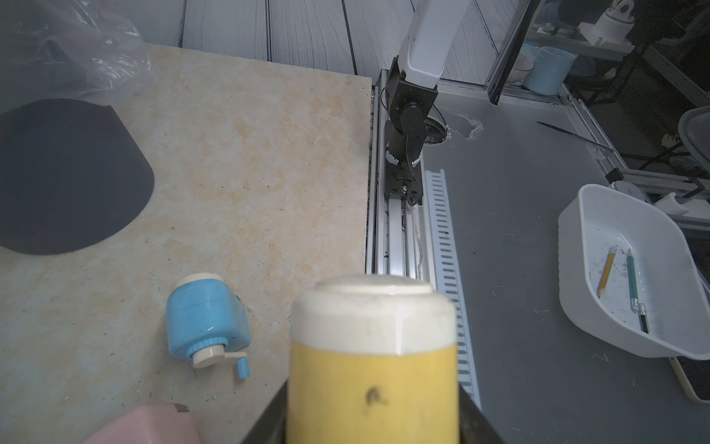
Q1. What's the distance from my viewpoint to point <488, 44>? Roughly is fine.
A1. Roughly 62 centimeters from the viewpoint.

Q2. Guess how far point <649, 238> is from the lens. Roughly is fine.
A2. Roughly 42 centimeters.

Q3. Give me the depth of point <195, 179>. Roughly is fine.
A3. Roughly 40 centimeters from the viewpoint.

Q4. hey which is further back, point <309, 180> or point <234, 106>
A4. It's point <234, 106>.

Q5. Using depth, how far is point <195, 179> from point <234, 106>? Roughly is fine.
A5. My estimate is 19 centimeters.

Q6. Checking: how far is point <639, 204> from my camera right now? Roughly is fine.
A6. Close to 41 centimeters.

